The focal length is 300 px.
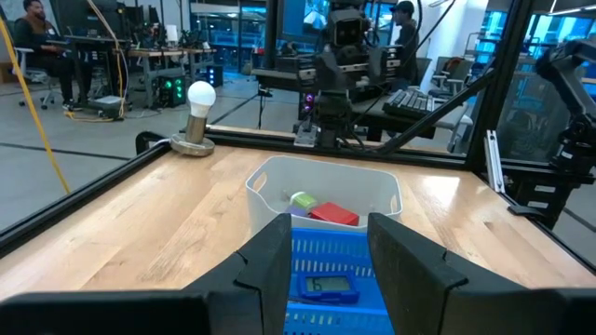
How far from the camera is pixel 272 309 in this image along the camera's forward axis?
71 millimetres

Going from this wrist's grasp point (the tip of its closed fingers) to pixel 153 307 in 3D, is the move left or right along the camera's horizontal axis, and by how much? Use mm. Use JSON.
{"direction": "left", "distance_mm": 28}

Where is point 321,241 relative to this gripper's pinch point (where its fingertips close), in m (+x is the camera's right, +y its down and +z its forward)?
(0.014, 0.060, 0.227)

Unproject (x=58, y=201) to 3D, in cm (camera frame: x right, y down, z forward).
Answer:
(-34.5, 4.4, 42.6)

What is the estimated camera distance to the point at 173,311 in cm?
3.5

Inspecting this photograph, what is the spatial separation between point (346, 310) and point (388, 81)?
384mm

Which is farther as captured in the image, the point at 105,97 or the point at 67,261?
the point at 105,97

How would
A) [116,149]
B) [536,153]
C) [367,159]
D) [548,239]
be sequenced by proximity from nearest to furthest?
[548,239] → [367,159] → [536,153] → [116,149]

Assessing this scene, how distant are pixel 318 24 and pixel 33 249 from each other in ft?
3.290

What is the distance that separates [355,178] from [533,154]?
6.171ft

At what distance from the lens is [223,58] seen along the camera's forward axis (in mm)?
5095

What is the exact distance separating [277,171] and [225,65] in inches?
203.32

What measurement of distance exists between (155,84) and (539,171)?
4.821m

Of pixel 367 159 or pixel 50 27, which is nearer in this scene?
pixel 367 159

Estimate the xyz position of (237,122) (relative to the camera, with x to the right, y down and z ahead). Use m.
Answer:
(-0.759, -0.579, 3.611)

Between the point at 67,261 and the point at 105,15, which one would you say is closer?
the point at 67,261

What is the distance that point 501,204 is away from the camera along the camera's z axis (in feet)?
1.855

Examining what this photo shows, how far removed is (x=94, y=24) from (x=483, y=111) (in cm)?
444.2

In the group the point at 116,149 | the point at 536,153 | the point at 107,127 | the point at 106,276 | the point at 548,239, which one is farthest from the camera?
the point at 107,127

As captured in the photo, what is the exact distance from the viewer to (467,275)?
61 mm

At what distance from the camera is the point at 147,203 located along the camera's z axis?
1.537 ft

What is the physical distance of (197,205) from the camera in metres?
0.479

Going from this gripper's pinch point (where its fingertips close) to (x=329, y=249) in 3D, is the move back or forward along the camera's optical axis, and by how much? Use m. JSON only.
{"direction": "forward", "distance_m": 0.229}

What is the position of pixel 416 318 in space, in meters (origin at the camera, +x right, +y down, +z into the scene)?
(0.027, 0.035, 0.070)

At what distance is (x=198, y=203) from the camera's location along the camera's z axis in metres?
0.482

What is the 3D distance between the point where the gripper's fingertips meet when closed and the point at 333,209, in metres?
0.333

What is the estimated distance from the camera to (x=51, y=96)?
3.958 meters
